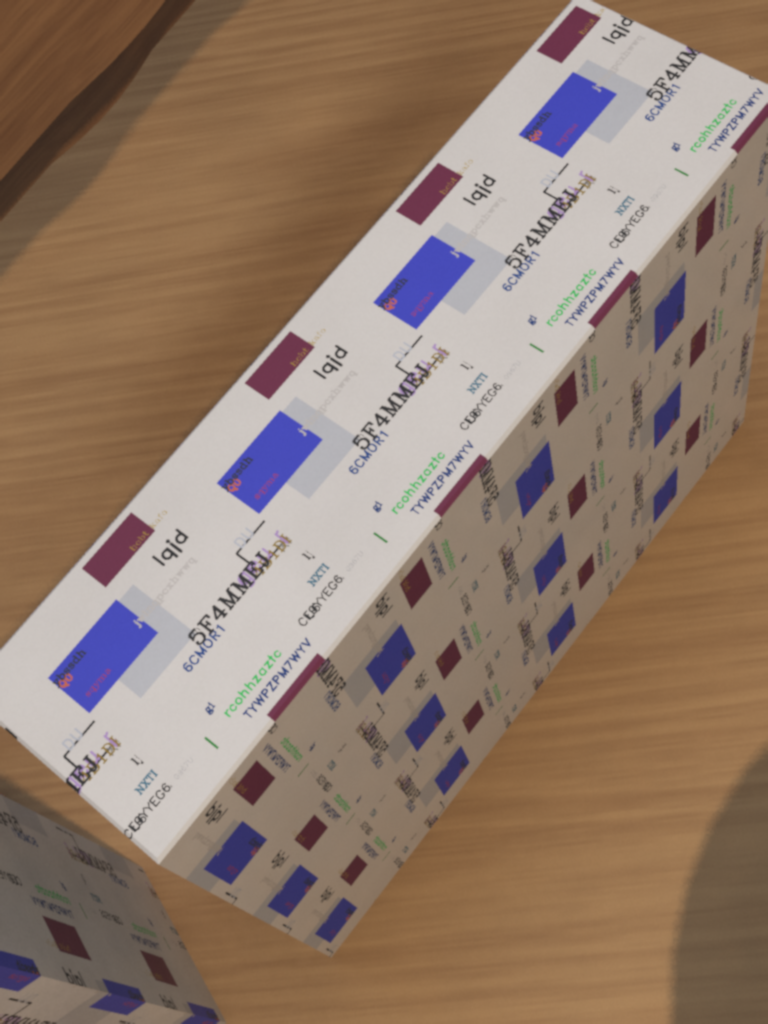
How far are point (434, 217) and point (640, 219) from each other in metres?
0.046

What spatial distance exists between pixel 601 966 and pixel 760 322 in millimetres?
216

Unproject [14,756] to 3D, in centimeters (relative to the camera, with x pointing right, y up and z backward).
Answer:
(-12.0, -7.9, -45.7)

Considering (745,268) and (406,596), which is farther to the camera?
(745,268)

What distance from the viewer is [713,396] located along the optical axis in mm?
410

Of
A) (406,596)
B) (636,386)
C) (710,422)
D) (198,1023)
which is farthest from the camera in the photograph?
(710,422)

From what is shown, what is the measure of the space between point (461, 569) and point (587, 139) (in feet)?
0.331

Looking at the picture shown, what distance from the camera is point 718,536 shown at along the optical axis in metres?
0.446

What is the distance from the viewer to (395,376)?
30.1 cm

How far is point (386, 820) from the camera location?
0.380 meters

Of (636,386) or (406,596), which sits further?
(636,386)

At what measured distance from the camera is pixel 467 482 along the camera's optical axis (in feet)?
0.947

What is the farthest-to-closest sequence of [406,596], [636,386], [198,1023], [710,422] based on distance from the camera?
[710,422] → [198,1023] → [636,386] → [406,596]

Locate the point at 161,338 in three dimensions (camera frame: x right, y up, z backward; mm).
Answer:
(-81, 63, -512)

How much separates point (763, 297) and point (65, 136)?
0.234 meters

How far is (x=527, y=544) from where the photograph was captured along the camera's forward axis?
344mm

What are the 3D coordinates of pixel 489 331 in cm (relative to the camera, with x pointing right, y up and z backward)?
(2.3, 3.9, -30.2)

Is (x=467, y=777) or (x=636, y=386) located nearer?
(x=636, y=386)

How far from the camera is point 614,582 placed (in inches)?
17.27

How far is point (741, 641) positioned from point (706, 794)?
0.049 metres

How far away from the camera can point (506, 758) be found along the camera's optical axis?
16.89 inches

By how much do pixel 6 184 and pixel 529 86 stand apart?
0.553 ft

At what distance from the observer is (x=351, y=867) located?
377 mm
